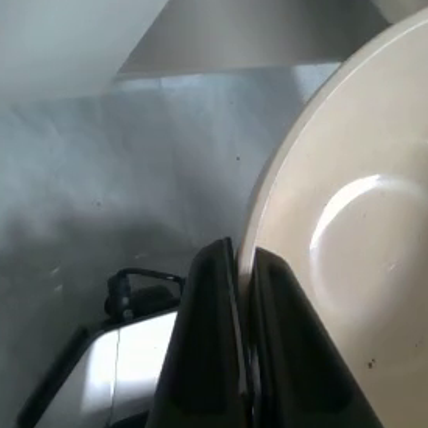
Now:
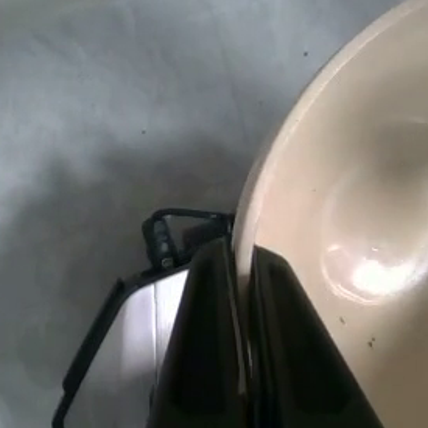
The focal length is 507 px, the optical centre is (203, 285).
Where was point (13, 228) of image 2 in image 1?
out of view
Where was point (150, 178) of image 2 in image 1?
[99, 243]
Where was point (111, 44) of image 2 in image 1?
[79, 126]
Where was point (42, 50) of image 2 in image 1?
[18, 122]
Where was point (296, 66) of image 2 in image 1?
[230, 166]
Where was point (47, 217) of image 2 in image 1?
[0, 268]
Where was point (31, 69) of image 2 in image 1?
[6, 136]
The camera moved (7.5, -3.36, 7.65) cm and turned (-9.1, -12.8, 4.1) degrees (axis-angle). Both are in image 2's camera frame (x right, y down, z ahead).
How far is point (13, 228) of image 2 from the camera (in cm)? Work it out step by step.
Same point in image 1: out of view, so can't triangulate
Depth by eye ≈ 64.0 cm
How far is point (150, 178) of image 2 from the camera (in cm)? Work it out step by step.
Same point in image 1: (99, 243)
Lens distortion: small
With the camera's turn undone = (99, 243) rotated by (9.1, 12.8, -4.1) degrees = (207, 165)
Shift in x = 207 - 150 = 57 px
Pixels from centre = 207 - 203 = 4 px
Depth = (focal length * move right - pixels from centre * move ahead) / shift = (507 * 7.5 - 4 * 7.65) / 57 = (3802.5 - 30.6) / 57 = 3771.9 / 57 = 66.2 cm
